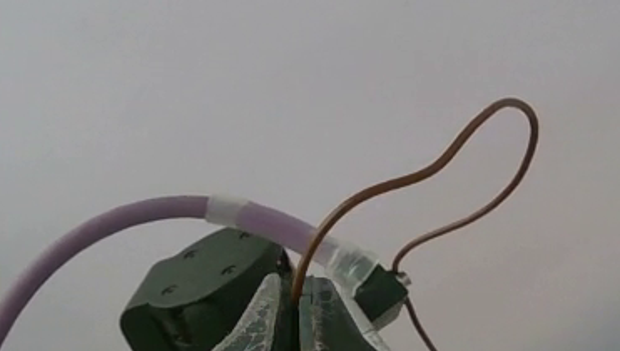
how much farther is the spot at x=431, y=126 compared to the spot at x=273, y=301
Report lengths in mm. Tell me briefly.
Around 580 millimeters, I think.
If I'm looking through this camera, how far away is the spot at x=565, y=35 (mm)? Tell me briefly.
Depth: 709 millimeters.
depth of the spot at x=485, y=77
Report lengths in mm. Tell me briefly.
705 millimeters from the camera.
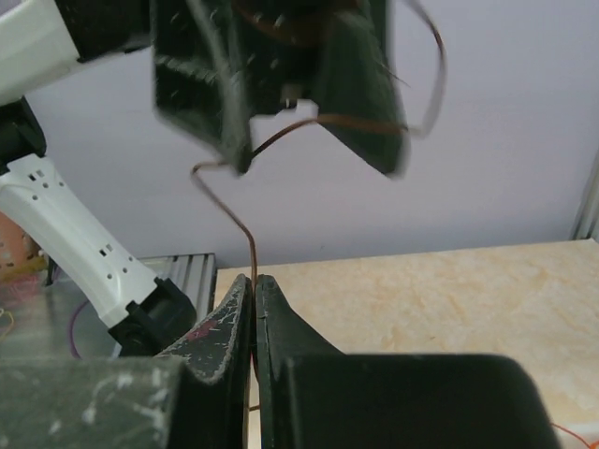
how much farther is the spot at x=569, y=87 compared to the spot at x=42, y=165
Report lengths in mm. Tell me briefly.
Around 302 millimeters, I think.
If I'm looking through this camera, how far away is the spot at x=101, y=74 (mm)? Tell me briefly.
Depth: 604 millimeters.
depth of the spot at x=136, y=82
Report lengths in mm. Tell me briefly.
616 millimeters from the camera.
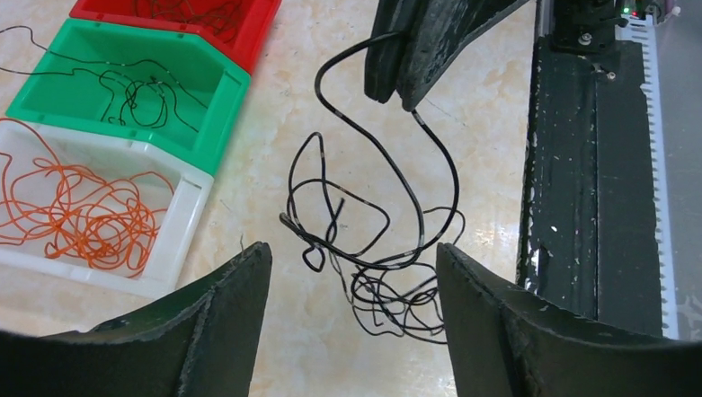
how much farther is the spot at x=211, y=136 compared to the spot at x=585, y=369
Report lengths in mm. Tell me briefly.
Around 322 millimeters, I think.
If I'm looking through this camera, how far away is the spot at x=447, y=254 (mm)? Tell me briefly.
Depth: 140 millimeters.
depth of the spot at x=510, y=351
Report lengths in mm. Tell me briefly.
78 millimeters from the camera.
